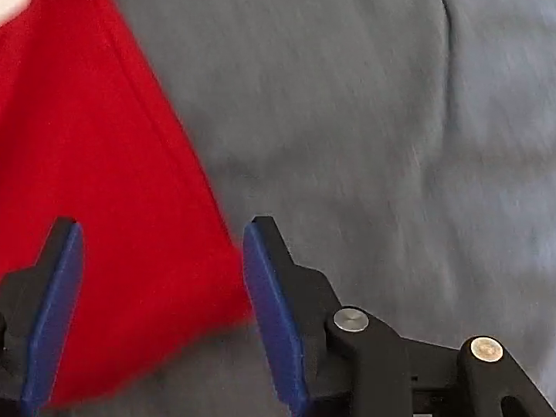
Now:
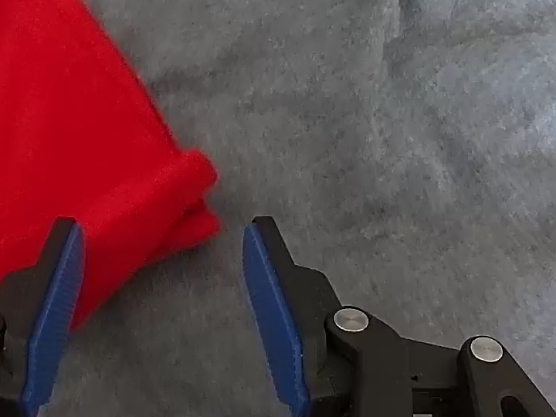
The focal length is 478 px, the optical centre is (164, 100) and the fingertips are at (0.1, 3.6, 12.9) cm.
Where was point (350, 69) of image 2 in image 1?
[389, 180]
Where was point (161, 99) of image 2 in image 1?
[218, 187]
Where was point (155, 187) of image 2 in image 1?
[205, 271]
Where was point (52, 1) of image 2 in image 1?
[124, 68]
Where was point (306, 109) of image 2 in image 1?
[344, 213]
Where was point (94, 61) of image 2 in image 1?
[162, 142]
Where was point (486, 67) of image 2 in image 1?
[506, 191]
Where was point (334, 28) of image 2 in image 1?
[381, 139]
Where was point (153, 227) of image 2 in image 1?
[204, 311]
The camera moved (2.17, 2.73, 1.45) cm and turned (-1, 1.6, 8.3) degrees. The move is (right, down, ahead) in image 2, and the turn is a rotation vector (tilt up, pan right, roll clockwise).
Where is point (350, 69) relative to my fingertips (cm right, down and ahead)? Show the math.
Same point in image 1: (389, 180)
Lens distortion: too large to triangulate
Depth ≈ 16.3 cm
Right of the camera ≈ 6.7 cm
Down from the camera ≈ -1.2 cm
Offset = (right, down, depth) − fingertips = (6.7, -1.2, 16.3) − (0.1, 3.6, 12.9) = (6.6, -4.8, 3.4) cm
Between the fingers? no
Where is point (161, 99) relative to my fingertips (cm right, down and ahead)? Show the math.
Same point in image 1: (218, 187)
Lens distortion: small
Without the rotation = (218, 187) rotated by (1, -1.6, -8.3) degrees = (216, 170)
Disparity in y = 170 − 99 = 71 px
Pixels from centre = 170 − 100 = 70 px
Depth = (focal length × move down − pixels from centre × move ahead) ÷ disparity = (478 × 2.73 − 70 × 1.45) ÷ 71 = (1304.94 − 101.5) ÷ 71 = 1203.44 ÷ 71 = 16.9 cm
Right of the camera = (x − centre x) × depth ÷ focal length = (161 − 164) × 16.9 ÷ 478 = -0.1 cm
Down from the camera = (y − centre y) × depth ÷ focal length = (99 − 100) × 16.9 ÷ 478 = 0.0 cm
Offset = (right, down, depth) − fingertips = (-0.1, 0.0, 16.9) − (0.1, 3.6, 12.9) = (-0.2, -3.6, 4.0) cm
Between the fingers? no
